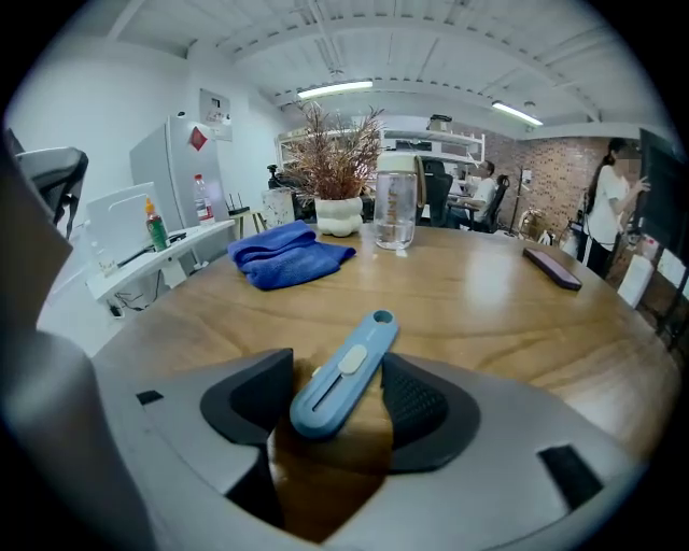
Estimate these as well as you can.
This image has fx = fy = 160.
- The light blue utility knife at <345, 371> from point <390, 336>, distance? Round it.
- 5 centimetres
